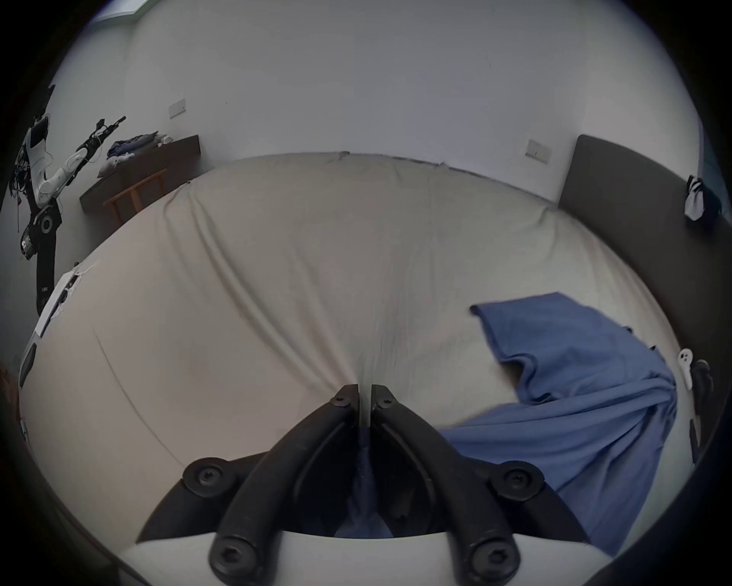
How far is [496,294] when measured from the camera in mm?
248

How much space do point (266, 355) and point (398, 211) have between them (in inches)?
14.02

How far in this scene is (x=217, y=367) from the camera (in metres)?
0.153

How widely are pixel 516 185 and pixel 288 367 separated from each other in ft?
4.539

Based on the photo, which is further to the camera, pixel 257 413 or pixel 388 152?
pixel 388 152

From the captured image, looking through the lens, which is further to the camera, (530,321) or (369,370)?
(530,321)

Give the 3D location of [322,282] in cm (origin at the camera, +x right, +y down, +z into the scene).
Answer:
(-4.9, -1.3, 24.0)

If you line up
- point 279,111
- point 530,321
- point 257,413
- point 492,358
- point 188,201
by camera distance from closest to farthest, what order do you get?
point 257,413 < point 492,358 < point 530,321 < point 188,201 < point 279,111

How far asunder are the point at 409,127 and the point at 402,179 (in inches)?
20.58

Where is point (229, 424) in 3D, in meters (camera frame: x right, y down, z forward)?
(-0.102, 0.097, 0.122)

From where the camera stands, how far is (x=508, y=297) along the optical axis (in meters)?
0.245

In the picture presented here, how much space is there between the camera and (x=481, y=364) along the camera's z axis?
0.175 metres

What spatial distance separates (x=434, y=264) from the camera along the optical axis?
0.283 metres

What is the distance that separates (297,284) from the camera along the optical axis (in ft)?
0.771

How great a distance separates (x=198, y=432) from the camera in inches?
4.36

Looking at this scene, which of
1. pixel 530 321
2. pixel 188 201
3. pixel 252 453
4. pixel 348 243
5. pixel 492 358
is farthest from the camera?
pixel 188 201

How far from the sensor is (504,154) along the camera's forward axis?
2.778ft

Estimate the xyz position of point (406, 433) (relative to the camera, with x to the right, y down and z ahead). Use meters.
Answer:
(0.014, 0.050, 0.067)

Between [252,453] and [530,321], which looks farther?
[530,321]

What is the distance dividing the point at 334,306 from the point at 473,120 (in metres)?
1.175

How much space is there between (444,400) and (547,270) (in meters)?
0.338

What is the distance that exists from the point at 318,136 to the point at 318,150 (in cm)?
8.3

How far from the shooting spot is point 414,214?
40.4 cm
